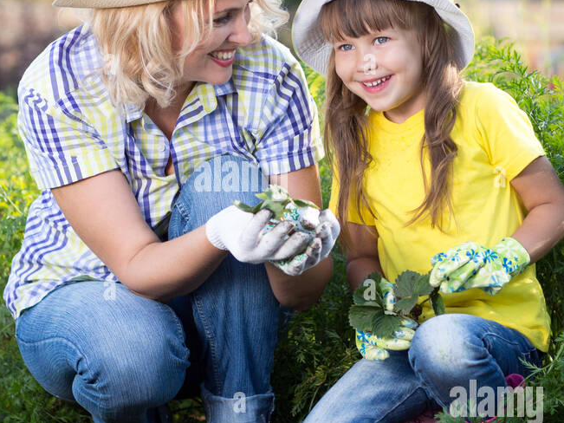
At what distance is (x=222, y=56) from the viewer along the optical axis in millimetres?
2350

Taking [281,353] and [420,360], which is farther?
[281,353]

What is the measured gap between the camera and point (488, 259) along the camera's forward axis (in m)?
2.17

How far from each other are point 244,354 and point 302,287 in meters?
0.22

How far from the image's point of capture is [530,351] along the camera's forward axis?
7.55ft

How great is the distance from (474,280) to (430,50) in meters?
0.59

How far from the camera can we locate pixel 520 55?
2.73m

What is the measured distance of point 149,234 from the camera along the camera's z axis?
2290mm

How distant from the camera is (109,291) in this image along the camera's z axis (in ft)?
7.70

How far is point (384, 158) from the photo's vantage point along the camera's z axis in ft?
8.23

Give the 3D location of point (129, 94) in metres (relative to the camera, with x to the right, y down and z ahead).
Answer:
(-0.35, -0.27, 2.31)

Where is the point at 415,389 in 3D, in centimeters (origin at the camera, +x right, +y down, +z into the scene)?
(31, 42, 240)

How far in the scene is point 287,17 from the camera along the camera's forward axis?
2500mm

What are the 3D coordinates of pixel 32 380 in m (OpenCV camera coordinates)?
(-0.65, 0.44, 2.60)

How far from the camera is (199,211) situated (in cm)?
237

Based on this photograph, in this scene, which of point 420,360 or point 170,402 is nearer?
point 420,360

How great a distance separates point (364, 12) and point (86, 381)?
42.1 inches

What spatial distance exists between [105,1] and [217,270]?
26.4 inches

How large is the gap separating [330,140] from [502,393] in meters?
0.78

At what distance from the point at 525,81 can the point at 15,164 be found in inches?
64.0
